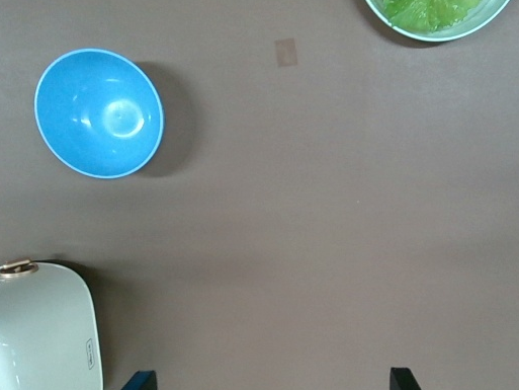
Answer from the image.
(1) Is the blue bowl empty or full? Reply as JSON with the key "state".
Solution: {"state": "empty"}
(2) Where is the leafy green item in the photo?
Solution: The leafy green item is in the pale bowl at the top right.
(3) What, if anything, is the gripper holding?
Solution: The gripper isn't holding anything.
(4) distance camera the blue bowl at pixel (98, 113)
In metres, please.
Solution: 0.461 meters.
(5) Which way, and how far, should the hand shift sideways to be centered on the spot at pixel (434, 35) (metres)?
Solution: Right 0.163 meters.
